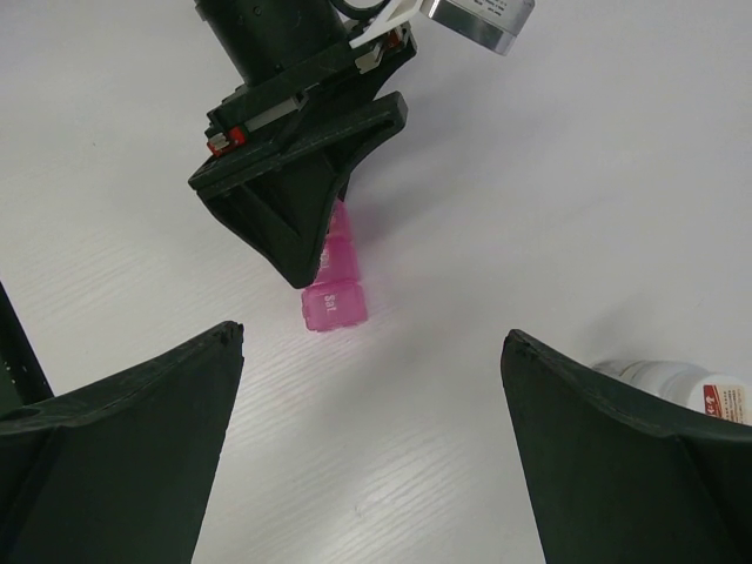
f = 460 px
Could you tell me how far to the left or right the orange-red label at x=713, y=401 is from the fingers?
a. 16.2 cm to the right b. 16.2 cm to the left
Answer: a
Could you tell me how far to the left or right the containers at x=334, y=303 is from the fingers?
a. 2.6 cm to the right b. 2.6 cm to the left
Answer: b
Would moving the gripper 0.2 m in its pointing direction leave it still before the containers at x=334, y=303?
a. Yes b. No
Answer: b
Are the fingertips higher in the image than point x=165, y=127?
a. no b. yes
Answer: a
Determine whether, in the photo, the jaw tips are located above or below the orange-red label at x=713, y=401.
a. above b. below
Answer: a
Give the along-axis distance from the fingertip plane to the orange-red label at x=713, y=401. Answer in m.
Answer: 0.013 m.
